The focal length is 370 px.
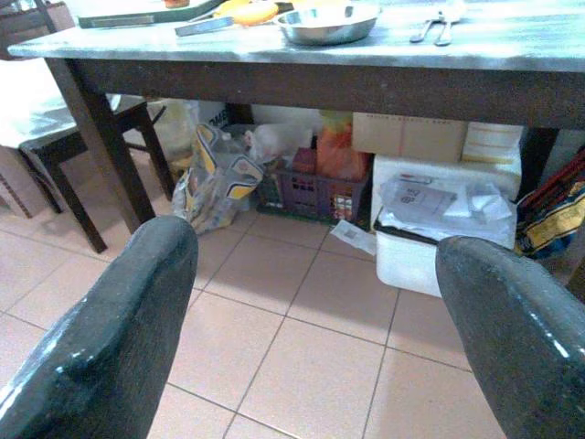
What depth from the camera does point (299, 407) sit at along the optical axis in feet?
2.756

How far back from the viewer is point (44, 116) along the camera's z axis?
1.076 meters

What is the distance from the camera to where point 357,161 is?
1152 mm

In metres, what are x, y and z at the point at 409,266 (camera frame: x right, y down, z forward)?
(0.291, 0.133, 0.985)

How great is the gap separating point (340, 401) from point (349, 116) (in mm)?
765

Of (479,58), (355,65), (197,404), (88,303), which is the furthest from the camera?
(197,404)

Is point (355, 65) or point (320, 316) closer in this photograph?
point (355, 65)

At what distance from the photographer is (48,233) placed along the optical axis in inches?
54.53

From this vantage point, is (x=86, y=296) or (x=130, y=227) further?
(x=130, y=227)

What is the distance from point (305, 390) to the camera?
0.867 metres

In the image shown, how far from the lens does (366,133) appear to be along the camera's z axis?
1062 millimetres

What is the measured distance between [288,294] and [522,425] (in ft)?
3.388

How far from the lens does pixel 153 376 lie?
0.239 feet

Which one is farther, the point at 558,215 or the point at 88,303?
the point at 558,215

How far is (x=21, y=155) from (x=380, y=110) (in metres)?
1.395

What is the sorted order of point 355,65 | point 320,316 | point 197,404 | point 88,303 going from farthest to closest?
point 320,316
point 197,404
point 355,65
point 88,303

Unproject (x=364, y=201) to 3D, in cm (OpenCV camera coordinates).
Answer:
(22.0, -4.9, 125.2)

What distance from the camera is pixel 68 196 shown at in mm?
1133

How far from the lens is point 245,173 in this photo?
4.038 ft

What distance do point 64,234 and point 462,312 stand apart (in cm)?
157.1

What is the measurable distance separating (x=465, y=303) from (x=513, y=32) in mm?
550

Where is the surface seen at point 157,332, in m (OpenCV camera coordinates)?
(-0.028, 0.023, 0.073)

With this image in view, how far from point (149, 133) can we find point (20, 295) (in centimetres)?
65.4
